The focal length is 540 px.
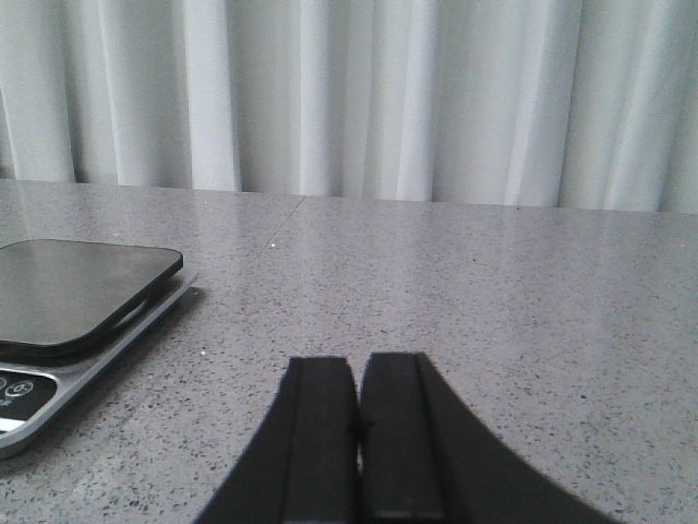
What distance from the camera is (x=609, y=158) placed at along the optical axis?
27.20 inches

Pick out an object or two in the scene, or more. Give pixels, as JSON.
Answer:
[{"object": "scale", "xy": [64, 305]}]

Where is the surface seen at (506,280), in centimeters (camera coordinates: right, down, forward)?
(13.9, 2.6, 46.3)

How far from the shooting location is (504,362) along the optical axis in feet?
1.104

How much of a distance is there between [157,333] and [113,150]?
50.1 centimetres

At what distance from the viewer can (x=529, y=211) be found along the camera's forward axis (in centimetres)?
67.7

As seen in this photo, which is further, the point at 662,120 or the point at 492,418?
the point at 662,120

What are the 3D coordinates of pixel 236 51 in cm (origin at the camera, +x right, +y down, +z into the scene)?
(-14.4, -26.0, 71.2)

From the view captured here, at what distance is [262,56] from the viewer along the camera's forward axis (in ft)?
2.367

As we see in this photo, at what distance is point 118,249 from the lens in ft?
1.327

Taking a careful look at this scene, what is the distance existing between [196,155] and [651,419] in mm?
629

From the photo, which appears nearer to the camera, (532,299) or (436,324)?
(436,324)

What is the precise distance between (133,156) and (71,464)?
579 mm

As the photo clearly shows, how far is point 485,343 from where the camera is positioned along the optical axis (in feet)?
1.176

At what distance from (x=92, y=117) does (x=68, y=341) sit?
57.0 centimetres

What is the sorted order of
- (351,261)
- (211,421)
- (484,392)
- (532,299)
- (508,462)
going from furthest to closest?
1. (351,261)
2. (532,299)
3. (484,392)
4. (211,421)
5. (508,462)

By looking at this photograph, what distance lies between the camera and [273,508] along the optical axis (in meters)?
0.065

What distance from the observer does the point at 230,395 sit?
11.80 inches
